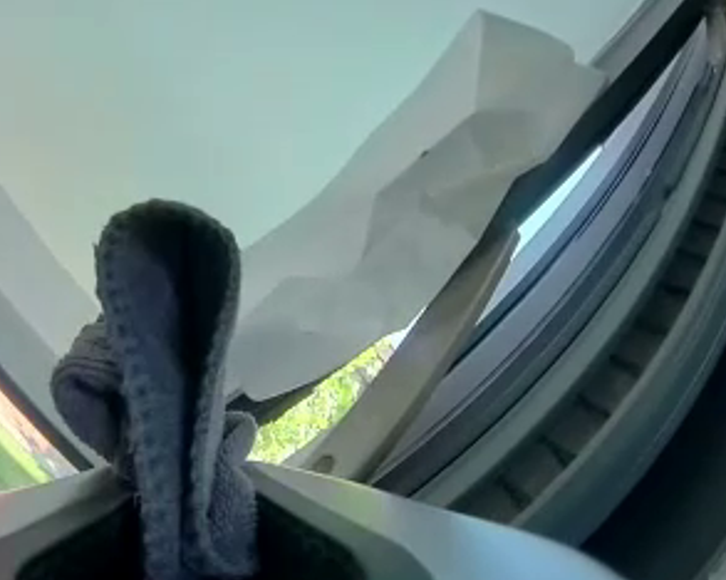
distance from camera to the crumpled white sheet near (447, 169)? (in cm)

~18.5 cm

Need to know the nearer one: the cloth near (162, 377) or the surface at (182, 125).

The cloth near (162, 377)

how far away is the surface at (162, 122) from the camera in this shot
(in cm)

~19.0 cm

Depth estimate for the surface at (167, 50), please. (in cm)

~18.1 cm

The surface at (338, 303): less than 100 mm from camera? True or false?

False

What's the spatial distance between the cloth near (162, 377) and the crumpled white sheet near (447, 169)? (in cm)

~16.2 cm

